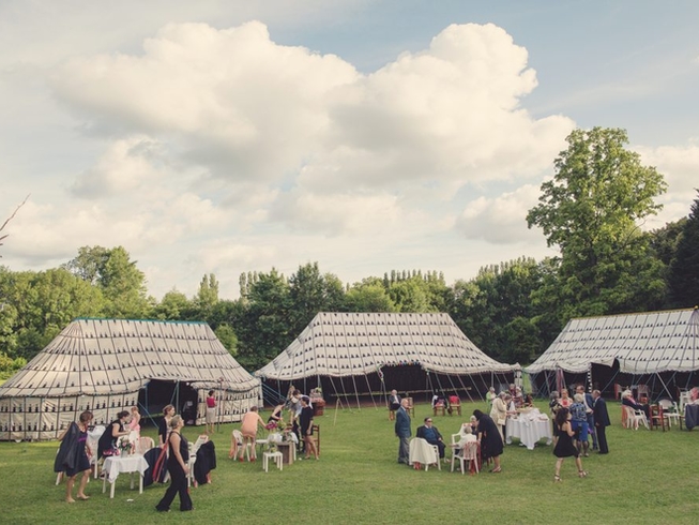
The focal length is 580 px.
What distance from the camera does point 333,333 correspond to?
2608 cm

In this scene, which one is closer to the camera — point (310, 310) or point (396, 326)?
point (396, 326)

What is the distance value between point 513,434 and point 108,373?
462 inches

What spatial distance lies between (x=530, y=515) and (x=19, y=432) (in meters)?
13.9

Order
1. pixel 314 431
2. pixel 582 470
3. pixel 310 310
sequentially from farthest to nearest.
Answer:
pixel 310 310 > pixel 314 431 > pixel 582 470

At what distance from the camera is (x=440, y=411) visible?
21.7 m

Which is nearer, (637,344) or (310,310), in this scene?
(637,344)

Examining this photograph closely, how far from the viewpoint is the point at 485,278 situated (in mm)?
42916

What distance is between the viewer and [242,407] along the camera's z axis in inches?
783

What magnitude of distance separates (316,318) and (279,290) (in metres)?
10.8

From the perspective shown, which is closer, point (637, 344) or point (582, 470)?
point (582, 470)

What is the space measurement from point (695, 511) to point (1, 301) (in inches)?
1998

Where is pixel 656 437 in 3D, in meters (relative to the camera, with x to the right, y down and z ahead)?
(7.89, 4.50, 14.64)

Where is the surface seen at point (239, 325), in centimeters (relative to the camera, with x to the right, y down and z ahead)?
(-706, 402, 3710)

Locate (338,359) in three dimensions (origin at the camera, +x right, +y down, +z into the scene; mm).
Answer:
(-457, 4183, 24874)

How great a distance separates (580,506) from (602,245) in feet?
74.3

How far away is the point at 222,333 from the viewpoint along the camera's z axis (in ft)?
111

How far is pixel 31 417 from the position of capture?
52.1ft

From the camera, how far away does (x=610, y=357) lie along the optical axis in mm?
23198

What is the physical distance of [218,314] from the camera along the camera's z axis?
122ft

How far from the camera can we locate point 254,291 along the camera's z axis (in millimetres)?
36889

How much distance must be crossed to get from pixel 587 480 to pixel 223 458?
7660 mm

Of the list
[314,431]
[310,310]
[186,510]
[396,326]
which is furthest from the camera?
[310,310]
